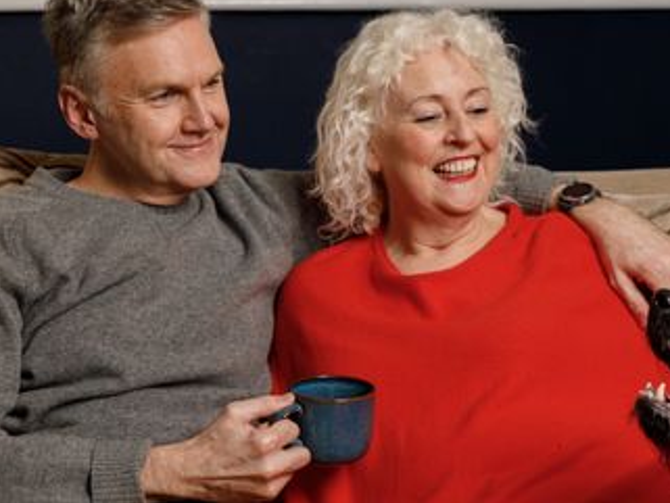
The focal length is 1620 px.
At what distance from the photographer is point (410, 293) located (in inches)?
86.3

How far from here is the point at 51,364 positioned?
216cm

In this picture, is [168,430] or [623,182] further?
[623,182]

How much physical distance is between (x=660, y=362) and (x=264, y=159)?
84.4 inches

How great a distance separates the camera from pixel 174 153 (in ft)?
7.34

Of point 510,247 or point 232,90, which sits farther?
point 232,90

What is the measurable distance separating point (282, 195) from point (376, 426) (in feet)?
1.51

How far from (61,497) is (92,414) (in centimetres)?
16

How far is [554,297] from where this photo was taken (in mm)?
2168

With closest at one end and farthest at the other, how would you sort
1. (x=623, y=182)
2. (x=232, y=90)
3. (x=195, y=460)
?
(x=195, y=460)
(x=623, y=182)
(x=232, y=90)

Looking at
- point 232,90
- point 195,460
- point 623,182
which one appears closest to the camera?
point 195,460

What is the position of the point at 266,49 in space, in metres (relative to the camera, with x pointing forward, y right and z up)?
(4.05, -0.17, 0.50)

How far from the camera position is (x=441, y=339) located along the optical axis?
7.00 feet

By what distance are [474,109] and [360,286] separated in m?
0.30

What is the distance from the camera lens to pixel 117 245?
2213 millimetres

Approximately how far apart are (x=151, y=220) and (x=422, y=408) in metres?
0.47

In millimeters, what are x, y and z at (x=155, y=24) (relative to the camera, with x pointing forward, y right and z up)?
(2228, -241, 307)

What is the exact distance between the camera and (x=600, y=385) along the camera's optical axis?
6.96 ft

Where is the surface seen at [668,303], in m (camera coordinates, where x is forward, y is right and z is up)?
(1.87, 0.39, -0.06)

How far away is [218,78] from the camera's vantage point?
90.4 inches

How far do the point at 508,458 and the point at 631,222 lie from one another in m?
0.44

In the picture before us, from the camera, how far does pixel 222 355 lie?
2188 millimetres

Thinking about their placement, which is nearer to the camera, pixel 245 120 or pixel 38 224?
pixel 38 224
